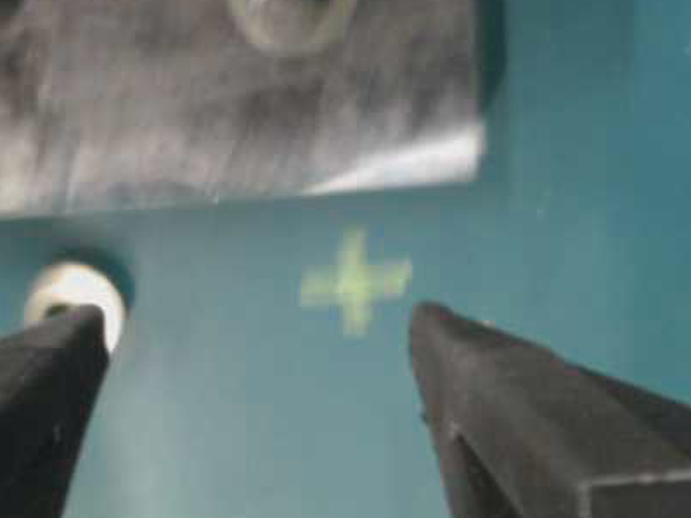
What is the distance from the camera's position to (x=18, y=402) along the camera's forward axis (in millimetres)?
115

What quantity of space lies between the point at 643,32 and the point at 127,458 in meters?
0.173

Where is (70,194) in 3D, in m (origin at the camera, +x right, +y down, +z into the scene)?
(-0.063, -0.015, 0.253)

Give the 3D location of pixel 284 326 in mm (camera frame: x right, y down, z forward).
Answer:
(-16, 18, 294)

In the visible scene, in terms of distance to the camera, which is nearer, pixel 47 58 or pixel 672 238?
pixel 47 58

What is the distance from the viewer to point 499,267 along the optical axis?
288 millimetres

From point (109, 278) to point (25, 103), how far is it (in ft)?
0.195

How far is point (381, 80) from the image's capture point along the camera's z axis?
0.243 m

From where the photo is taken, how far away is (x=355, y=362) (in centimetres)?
29.8

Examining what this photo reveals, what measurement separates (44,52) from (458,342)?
0.145 metres

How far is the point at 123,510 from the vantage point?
12.43 inches

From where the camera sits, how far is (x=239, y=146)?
0.249 meters

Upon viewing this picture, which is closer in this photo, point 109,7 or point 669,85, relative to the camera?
point 109,7

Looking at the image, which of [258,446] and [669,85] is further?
[258,446]

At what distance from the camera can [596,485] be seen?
0.091 metres

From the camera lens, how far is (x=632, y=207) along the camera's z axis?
0.281 m

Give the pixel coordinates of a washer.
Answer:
(77, 293)

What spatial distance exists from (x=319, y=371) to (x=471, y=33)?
103mm
